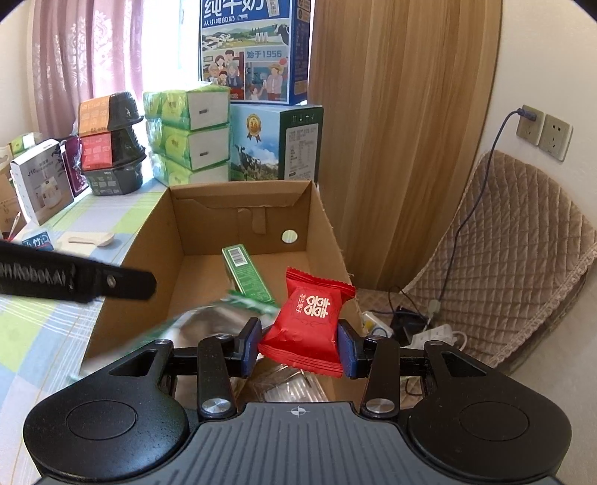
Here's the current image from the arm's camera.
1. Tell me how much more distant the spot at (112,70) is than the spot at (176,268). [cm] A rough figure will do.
67 centimeters
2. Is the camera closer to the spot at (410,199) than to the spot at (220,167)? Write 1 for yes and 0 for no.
0
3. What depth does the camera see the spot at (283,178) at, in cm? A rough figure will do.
54 centimeters
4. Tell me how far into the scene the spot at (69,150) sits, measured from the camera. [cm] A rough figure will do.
52 centimeters
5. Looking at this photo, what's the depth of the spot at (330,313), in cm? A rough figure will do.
14 centimeters
